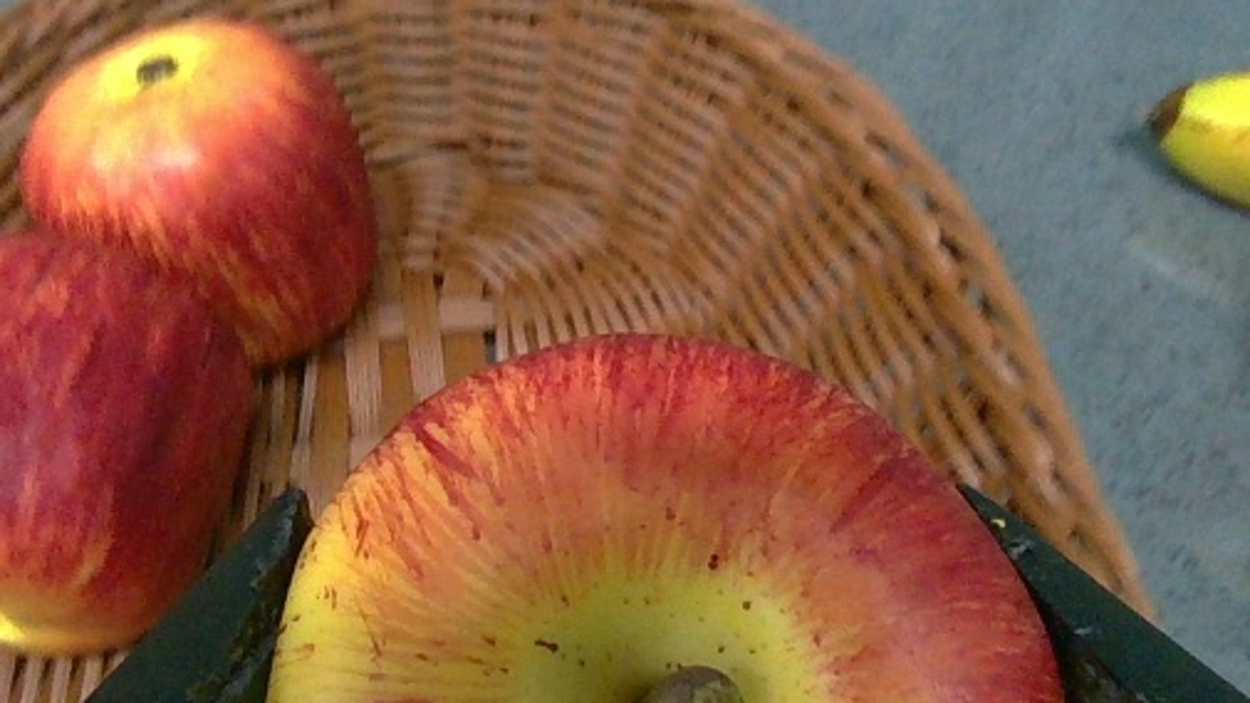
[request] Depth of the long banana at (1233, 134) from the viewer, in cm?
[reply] Approx. 28.4 centimetres.
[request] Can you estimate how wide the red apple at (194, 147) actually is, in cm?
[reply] Approx. 7.2 centimetres.
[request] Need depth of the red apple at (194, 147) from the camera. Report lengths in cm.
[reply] Approx. 18.1 centimetres.
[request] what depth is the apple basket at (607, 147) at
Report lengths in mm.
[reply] Approx. 256 millimetres.
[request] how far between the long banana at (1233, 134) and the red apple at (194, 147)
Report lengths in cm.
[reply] Approx. 28.6 centimetres.
